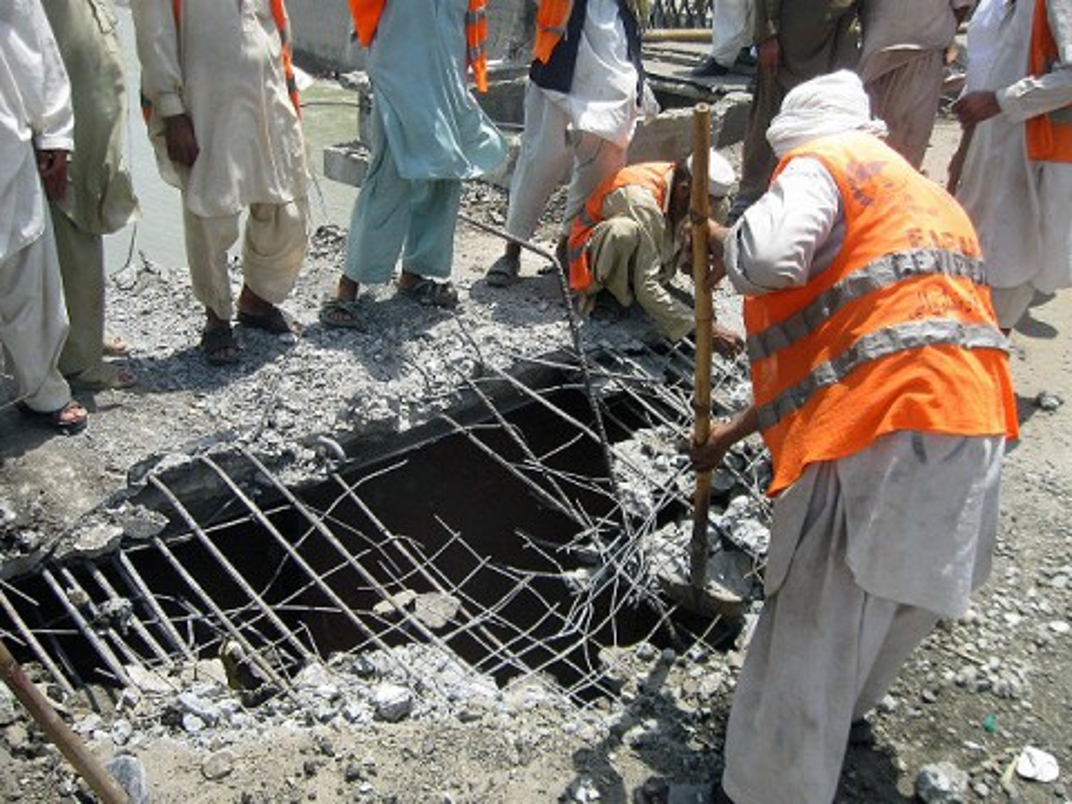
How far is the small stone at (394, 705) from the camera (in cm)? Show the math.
Endpoints: (372, 703), (413, 703)
Real size ≈ 11.7 cm
Apparent size = 413 − 372 = 41 px
Focal length ≈ 1090 px
Depth = focal length × real size ÷ apparent size = 1090 × 11.7 ÷ 41 = 311.0 cm
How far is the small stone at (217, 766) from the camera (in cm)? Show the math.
Endpoints: (200, 766), (234, 766)
Real size ≈ 8.5 cm
Apparent size = 234 − 200 = 34 px
Depth = focal length × real size ÷ apparent size = 1090 × 8.5 ÷ 34 = 272.5 cm
